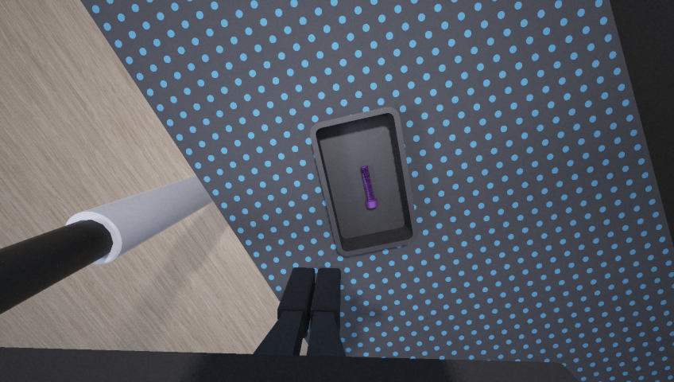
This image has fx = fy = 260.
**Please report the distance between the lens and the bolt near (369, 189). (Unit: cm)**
Roughly 39.8 cm

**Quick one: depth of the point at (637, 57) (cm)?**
Roughly 45.0 cm

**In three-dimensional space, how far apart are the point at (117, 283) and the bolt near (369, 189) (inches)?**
Roughly 65.3 in

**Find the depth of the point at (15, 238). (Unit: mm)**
Roughly 1344 mm

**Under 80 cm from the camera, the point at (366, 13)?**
Yep

